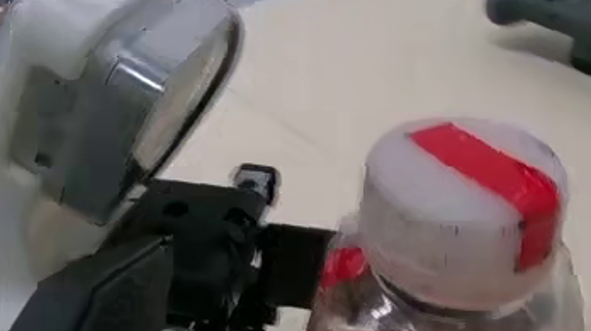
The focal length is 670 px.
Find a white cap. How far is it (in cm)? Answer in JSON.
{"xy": [469, 235], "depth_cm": 10.7}
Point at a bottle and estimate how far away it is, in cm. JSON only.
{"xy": [447, 279], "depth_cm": 11.4}
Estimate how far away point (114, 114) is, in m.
0.114
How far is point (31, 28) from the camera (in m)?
0.109
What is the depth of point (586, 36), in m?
0.588
